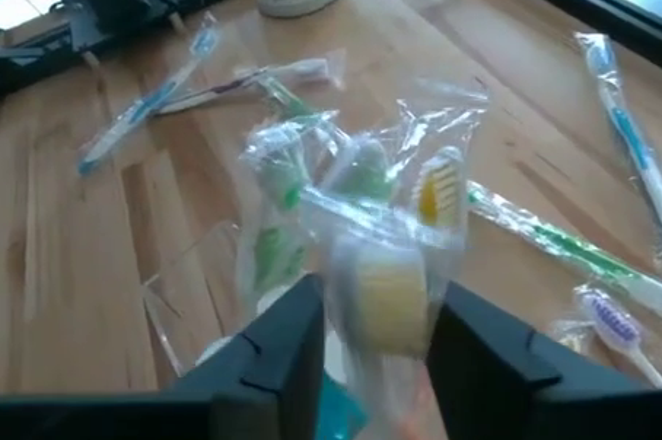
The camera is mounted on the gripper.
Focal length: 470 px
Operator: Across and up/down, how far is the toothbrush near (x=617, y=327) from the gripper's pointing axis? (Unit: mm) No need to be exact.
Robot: right by 133 millimetres, then down by 84 millimetres
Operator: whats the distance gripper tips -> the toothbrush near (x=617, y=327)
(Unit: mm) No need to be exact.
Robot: 189 millimetres
